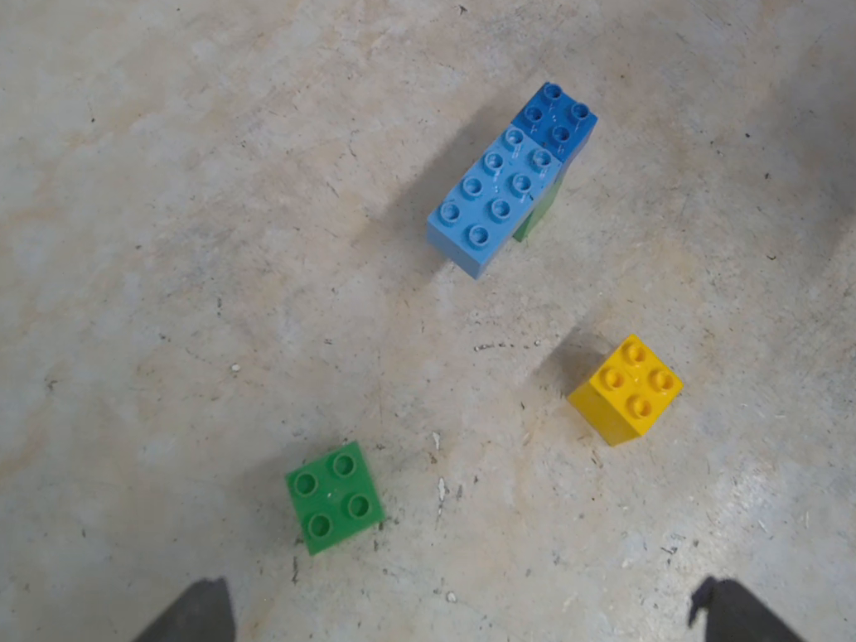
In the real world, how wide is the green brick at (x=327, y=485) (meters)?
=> 0.031 metres
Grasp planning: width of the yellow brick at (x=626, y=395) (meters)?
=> 0.042 metres
